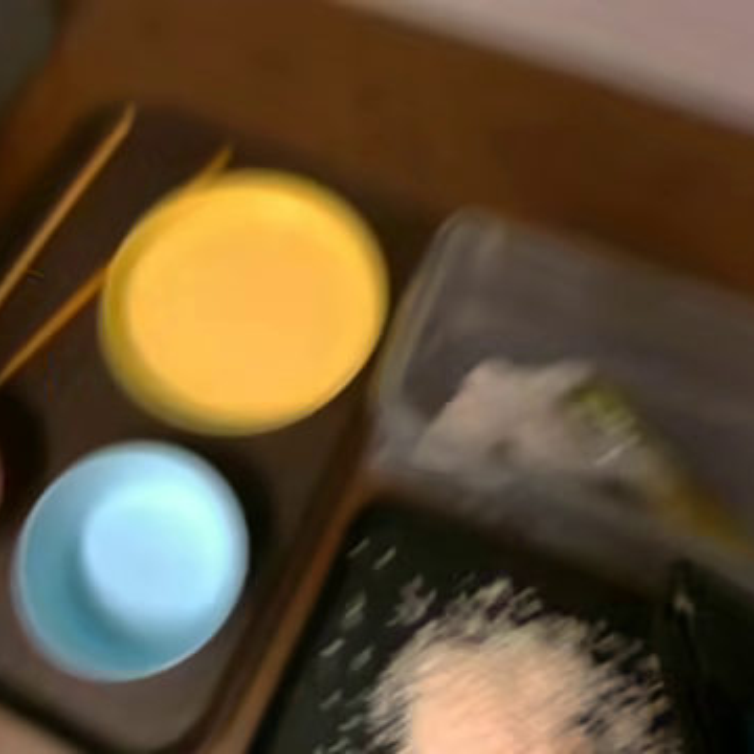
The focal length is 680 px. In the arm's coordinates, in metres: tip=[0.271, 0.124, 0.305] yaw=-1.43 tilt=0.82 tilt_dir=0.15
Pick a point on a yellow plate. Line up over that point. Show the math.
Yellow plate: pixel (244, 294)
Spot straight below the gripper: (316, 647)
Offset right in the picture: about -0.049 m
Offset up in the picture: about 0.227 m
Picture right, in the arm's axes = (cos(yaw), sin(yaw)) = (cos(-1.43), sin(-1.43)) = (0.140, -0.990)
Picture up, in the arm's axes = (-sin(yaw), cos(yaw)) = (0.990, 0.140)
Move = offset right * picture right + offset up * picture up = -0.049 * (0.140, -0.990) + 0.227 * (0.990, 0.140) = (0.218, 0.080) m
Target = tip + move = (0.271, 0.124) + (0.218, 0.080) = (0.489, 0.204) m
Length of the move = sqrt(0.218^2 + 0.080^2) = 0.232 m
Lined up before the move (within 0.02 m)? 0.232 >= 0.02, so no
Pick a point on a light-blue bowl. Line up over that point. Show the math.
Light-blue bowl: pixel (132, 541)
Spot straight below the gripper: (316, 647)
Offset right in the picture: about -0.108 m
Offset up in the picture: about 0.059 m
Picture right, in the arm's axes = (cos(yaw), sin(yaw)) = (cos(-1.43), sin(-1.43)) = (0.140, -0.990)
Picture up, in the arm's axes = (-sin(yaw), cos(yaw)) = (0.990, 0.140)
Move = offset right * picture right + offset up * picture up = -0.108 * (0.140, -0.990) + 0.059 * (0.990, 0.140) = (0.043, 0.115) m
Target = tip + move = (0.271, 0.124) + (0.043, 0.115) = (0.314, 0.239) m
Length of the move = sqrt(0.043^2 + 0.115^2) = 0.123 m
Lined up before the move (within 0.02 m)? 0.123 >= 0.02, so no
